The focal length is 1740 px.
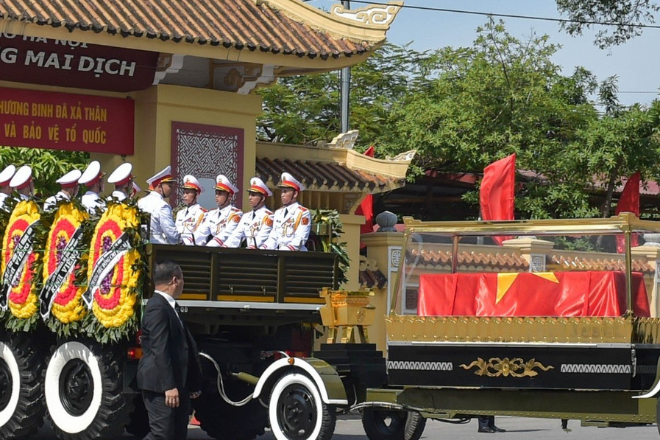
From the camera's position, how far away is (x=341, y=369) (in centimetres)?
1773

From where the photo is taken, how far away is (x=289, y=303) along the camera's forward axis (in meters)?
18.7

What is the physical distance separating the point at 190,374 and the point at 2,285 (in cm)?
657

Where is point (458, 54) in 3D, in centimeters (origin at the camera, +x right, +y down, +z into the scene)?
(366, -468, 4983)

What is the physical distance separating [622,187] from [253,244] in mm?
29422

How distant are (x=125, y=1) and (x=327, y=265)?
575cm

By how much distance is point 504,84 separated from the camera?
156 ft

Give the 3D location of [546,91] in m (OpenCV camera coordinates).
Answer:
(6.02, -3.55, 48.69)

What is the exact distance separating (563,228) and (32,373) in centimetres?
611

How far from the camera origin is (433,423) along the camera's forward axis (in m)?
23.4

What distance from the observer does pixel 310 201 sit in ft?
95.2

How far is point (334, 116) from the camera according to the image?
50.7 metres

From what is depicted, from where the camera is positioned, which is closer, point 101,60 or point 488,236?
point 488,236

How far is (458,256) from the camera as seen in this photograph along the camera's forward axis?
17.2m

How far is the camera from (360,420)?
24355 mm

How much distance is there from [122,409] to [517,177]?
29.4 metres

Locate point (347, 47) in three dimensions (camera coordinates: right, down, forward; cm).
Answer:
(24, -238, 2421)

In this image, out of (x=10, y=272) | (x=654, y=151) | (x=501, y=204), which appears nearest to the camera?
(x=10, y=272)

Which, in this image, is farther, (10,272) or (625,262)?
(10,272)

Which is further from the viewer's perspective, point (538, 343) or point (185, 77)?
point (185, 77)

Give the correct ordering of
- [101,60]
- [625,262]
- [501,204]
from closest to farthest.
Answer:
[625,262] → [101,60] → [501,204]

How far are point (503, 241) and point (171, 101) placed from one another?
836cm

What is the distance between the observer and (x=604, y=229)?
16.1 metres
